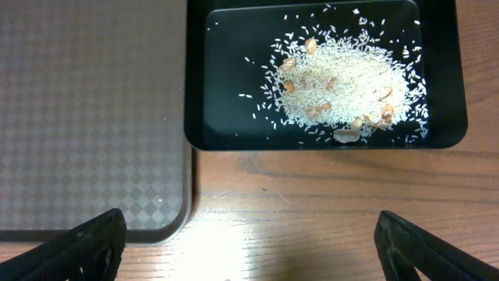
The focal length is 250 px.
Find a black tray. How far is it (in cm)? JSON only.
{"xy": [226, 117], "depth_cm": 29.4}
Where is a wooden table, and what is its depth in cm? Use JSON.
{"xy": [313, 194], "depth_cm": 27.9}
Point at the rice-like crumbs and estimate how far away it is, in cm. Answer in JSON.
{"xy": [342, 78], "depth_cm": 28.0}
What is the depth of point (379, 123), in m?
0.274
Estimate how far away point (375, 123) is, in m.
0.273
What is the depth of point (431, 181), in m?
0.269
